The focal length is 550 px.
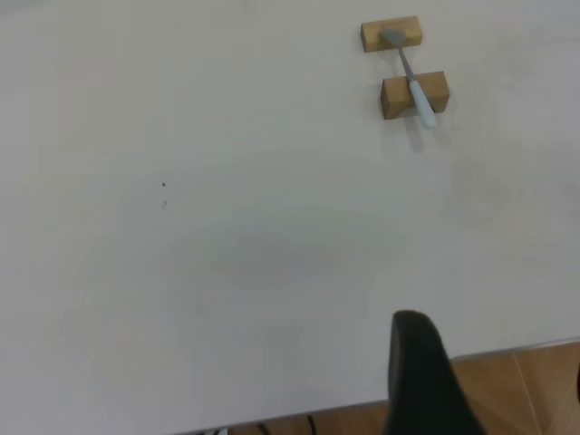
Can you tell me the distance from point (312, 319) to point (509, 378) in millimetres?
1155

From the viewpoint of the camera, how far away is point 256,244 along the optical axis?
51.9 centimetres

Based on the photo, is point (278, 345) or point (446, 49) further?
point (446, 49)

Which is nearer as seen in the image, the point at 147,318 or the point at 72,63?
the point at 147,318

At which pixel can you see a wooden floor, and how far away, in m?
[535, 391], 1.433 m

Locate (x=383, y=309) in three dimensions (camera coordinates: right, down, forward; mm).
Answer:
(77, 75, 485)

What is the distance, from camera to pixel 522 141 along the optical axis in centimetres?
55.4

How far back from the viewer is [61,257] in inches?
20.57

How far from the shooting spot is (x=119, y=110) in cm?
59.6

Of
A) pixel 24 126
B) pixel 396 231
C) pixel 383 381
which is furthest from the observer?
pixel 24 126

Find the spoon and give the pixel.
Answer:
[419, 95]

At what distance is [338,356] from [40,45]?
0.49 m

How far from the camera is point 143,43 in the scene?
63.7cm

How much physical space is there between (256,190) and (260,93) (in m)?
0.12

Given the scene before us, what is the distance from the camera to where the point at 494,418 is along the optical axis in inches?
55.56

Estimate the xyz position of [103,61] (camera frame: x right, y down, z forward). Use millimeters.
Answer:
(-215, -183, 628)

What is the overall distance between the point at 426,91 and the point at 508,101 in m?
0.09

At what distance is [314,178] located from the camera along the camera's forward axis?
547 mm

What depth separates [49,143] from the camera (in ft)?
1.91
